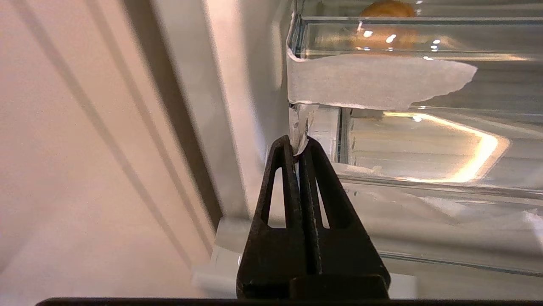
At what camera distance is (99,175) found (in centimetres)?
25.1

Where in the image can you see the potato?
(383, 25)
